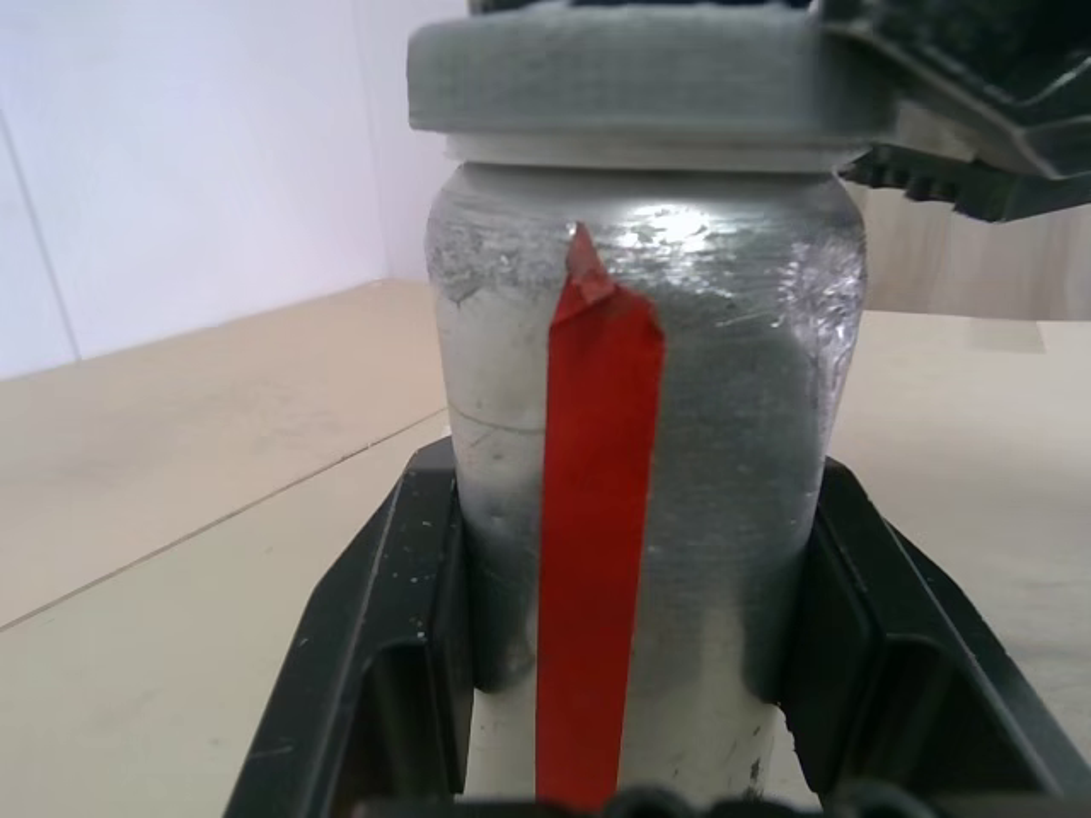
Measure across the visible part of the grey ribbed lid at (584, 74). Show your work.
Real size ~ 4.0 cm
Edge pixels: (408, 74), (875, 74)
Size in the image = 875 - 408 = 467 px
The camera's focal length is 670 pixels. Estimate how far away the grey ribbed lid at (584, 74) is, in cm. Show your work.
Depth = focal length * real size / size in the image = 670 * 4.0 / 467 = 5.7 cm
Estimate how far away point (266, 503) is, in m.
0.322
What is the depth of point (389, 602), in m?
0.061
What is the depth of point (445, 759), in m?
0.064
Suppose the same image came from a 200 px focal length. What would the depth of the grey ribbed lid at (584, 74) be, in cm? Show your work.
Depth = focal length * real size / size in the image = 200 * 4.0 / 467 = 1.7 cm
